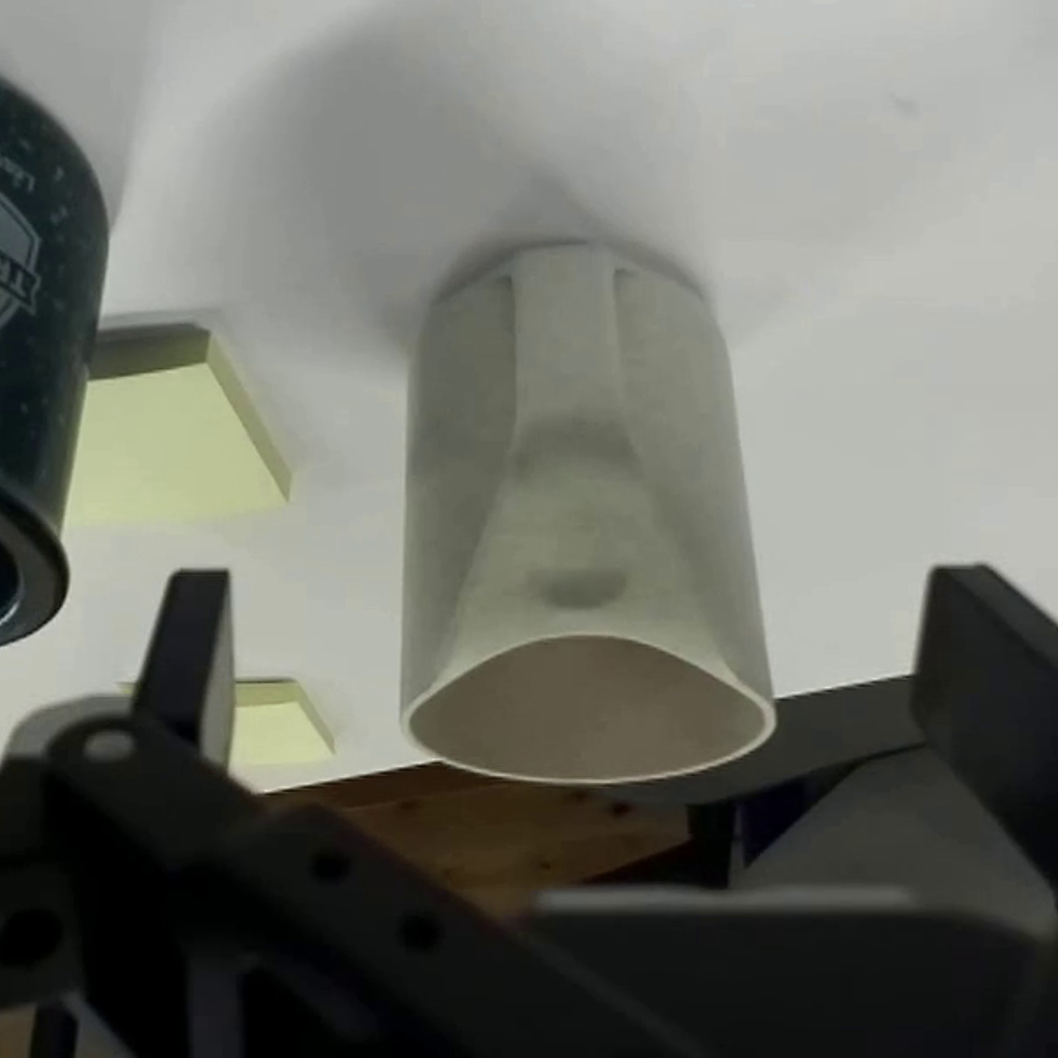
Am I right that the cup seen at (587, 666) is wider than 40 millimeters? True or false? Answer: True.
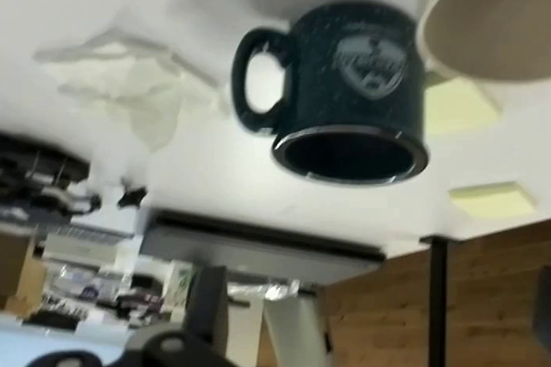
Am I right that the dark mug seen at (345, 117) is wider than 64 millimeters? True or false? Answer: True.
